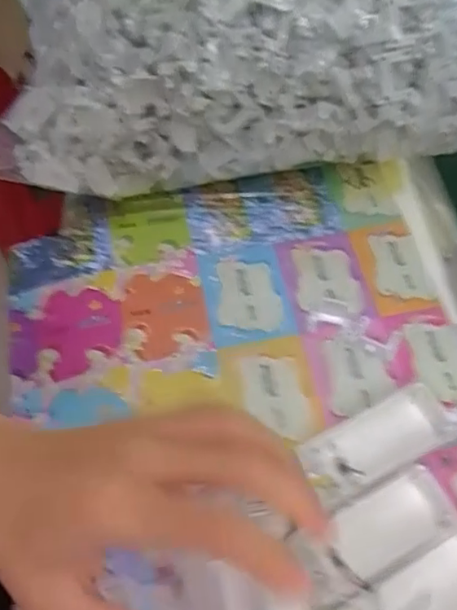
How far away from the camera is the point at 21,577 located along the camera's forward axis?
23.0 cm

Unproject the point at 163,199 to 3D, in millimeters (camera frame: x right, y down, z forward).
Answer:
(-56, -92, 520)

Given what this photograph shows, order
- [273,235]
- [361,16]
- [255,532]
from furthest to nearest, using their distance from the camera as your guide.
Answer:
[273,235], [361,16], [255,532]

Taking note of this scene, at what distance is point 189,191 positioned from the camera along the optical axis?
1.715ft

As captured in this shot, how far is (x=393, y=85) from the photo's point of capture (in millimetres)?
446

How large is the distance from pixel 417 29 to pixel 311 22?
81 mm

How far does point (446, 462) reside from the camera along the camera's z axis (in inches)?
15.25

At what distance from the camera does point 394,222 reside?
0.49m

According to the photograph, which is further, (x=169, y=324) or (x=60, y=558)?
(x=169, y=324)

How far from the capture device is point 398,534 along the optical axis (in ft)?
1.14

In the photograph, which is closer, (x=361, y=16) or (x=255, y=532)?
(x=255, y=532)

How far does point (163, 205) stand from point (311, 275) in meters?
0.15

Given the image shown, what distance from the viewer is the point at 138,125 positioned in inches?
17.79

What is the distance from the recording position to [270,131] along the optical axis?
45.5 centimetres

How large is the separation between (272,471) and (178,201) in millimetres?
339

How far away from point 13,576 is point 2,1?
95.6 centimetres

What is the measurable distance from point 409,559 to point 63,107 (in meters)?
0.39

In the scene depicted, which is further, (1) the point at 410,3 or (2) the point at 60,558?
(1) the point at 410,3

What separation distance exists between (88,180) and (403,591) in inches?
14.57

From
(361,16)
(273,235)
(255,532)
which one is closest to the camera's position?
(255,532)

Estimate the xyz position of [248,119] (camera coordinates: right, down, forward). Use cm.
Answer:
(1.7, -13.9, 44.4)

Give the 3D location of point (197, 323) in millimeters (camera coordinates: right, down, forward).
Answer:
(-23, 16, 448)

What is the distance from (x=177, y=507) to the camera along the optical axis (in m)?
0.22
